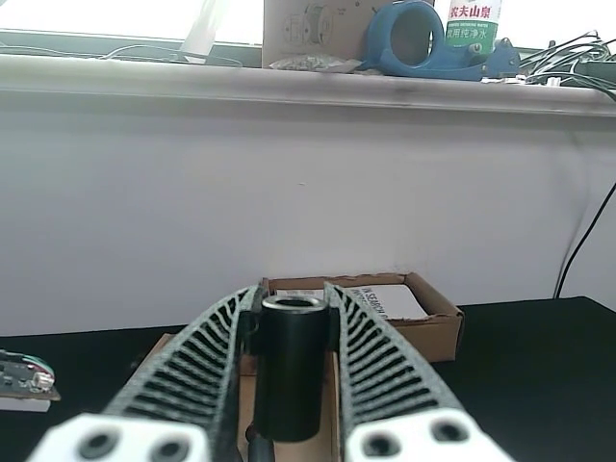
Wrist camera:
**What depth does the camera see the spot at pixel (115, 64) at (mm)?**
362mm or so.

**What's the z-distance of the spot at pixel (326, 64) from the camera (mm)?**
405mm, roughly.

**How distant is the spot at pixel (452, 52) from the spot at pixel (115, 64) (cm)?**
They're about 33.7cm apart.

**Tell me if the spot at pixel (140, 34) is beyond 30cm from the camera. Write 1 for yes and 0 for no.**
1

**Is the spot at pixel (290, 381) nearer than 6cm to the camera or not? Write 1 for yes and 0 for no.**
0

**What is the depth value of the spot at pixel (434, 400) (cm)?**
That's 8.4cm.

